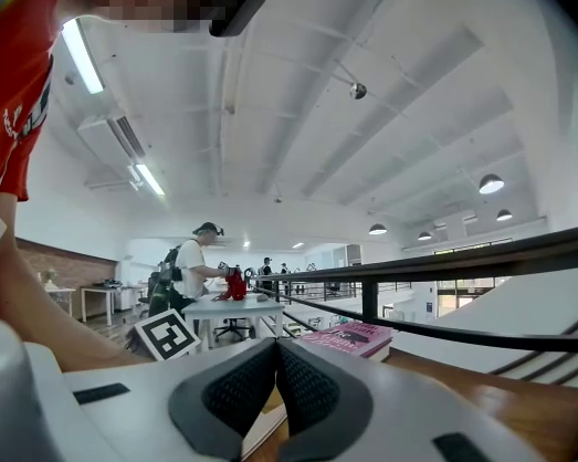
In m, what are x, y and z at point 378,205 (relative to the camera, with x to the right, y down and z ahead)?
(3.203, -0.977, 5.668)

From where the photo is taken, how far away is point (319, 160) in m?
3.940

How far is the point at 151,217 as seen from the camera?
373.5 cm

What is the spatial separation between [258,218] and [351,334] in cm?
451.1

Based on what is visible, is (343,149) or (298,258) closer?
(343,149)

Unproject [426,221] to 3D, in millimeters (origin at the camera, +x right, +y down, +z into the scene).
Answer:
(5525, -506, 5783)

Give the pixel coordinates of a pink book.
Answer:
(350, 339)

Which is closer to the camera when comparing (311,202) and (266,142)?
(266,142)

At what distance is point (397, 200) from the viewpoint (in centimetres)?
530.0

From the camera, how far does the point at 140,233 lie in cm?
356.5

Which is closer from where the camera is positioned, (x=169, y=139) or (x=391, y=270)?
(x=391, y=270)

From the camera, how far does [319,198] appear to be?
17.820 feet

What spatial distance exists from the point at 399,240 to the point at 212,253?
7.256 metres

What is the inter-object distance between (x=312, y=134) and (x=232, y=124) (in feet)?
5.057

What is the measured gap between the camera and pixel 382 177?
4299mm

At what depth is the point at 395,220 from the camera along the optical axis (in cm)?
651.0

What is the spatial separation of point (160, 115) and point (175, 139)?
1.845ft

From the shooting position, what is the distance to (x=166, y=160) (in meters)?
2.883
